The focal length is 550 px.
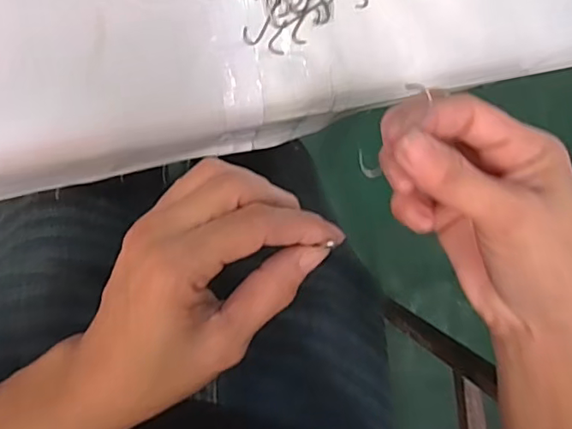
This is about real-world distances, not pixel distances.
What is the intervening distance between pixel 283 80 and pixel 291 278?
0.149 meters

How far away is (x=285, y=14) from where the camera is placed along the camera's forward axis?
0.337m

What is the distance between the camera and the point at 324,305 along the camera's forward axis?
1.485 ft

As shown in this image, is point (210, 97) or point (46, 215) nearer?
point (210, 97)

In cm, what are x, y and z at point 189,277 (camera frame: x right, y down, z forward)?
(-3.9, 2.3, 22.1)

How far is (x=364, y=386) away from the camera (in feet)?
1.449

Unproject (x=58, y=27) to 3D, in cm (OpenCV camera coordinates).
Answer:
(-13.7, -11.2, 30.6)

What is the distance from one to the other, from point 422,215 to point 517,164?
4.4 centimetres

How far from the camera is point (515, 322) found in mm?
256

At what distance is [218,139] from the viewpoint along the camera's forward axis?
377mm

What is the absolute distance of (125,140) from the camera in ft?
1.122

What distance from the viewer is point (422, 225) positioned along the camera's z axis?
257 millimetres

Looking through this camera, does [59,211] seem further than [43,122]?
Yes

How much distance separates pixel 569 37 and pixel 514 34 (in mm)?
42

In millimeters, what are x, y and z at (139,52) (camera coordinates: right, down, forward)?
(-91, -99, 321)

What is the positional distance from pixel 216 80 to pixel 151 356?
17.4 cm

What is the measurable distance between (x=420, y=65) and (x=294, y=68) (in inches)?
3.33

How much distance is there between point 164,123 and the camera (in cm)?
34.1

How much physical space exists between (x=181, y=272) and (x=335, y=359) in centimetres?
23.6

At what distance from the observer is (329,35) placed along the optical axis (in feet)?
1.132
